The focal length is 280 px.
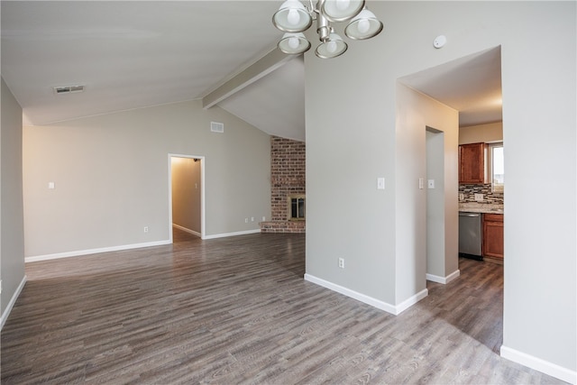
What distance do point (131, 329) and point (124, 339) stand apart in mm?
165

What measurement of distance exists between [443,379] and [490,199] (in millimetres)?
4229

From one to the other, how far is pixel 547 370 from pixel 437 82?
2.43 meters

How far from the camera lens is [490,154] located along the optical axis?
490cm

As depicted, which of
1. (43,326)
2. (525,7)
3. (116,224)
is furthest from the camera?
(116,224)

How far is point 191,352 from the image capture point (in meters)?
2.09

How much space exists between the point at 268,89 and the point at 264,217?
349 centimetres

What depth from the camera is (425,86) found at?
280 centimetres

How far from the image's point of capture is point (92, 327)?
8.13 ft

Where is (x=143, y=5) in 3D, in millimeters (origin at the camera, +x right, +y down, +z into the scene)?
(-1161, -1497, 2217)

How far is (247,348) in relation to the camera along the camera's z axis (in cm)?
213

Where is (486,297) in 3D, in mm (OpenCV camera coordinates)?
(2185, 1155, 3051)

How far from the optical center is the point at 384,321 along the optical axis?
2.54 metres

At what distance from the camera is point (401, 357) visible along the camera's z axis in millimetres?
2010

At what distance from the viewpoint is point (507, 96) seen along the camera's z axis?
1.96m

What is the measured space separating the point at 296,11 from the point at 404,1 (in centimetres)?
157

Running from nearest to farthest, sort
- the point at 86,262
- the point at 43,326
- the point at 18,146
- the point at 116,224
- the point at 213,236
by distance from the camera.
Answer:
the point at 43,326 → the point at 18,146 → the point at 86,262 → the point at 116,224 → the point at 213,236

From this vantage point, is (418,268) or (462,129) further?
(462,129)

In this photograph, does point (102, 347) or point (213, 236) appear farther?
point (213, 236)

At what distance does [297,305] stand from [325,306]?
30cm

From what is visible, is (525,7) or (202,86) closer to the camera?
(525,7)

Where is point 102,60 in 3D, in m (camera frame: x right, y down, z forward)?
(-1.96, -1.39, 2.91)

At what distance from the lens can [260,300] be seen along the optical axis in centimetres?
301
